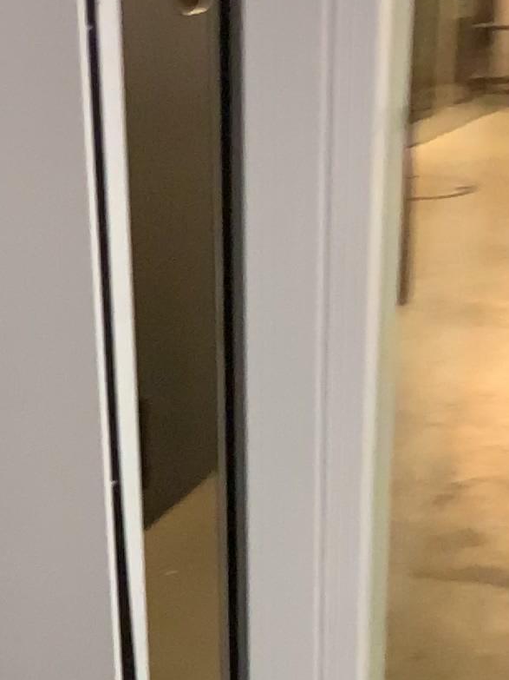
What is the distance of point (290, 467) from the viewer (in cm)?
65

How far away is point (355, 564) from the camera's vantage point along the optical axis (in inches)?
25.6

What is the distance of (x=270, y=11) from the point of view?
58cm

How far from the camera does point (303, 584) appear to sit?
650mm

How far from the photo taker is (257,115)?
60 centimetres
